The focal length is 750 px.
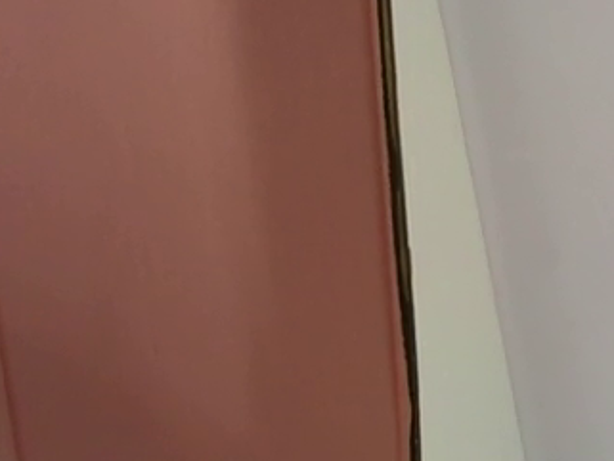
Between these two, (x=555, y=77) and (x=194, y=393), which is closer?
(x=194, y=393)

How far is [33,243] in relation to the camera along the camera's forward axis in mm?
135

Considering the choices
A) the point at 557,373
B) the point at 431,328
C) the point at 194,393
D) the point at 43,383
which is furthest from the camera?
the point at 557,373

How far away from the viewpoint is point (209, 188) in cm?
11.0

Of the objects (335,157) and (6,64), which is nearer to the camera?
(335,157)

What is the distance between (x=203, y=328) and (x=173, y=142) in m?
0.028

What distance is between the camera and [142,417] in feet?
0.408

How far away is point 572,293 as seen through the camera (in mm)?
449

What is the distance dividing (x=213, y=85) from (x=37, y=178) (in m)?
0.043

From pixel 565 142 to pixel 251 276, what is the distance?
14.22 inches

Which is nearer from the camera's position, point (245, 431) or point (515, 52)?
point (245, 431)

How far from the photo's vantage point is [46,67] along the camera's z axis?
5.02 inches

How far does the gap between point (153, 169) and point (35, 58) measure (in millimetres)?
31

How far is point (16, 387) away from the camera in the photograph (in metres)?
0.144

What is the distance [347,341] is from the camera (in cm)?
9.8

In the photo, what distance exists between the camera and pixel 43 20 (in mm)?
126

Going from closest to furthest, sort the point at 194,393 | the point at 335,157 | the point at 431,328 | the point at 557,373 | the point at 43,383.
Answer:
the point at 335,157, the point at 194,393, the point at 43,383, the point at 431,328, the point at 557,373

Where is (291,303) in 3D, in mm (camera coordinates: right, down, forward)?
(-2, 10, 103)

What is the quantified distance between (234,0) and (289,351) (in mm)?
48

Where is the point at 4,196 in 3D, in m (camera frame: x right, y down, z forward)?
(-0.053, -0.006, 0.138)

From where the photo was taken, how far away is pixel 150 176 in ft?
0.383

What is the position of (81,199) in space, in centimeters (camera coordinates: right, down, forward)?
(-3.6, -0.5, 12.7)
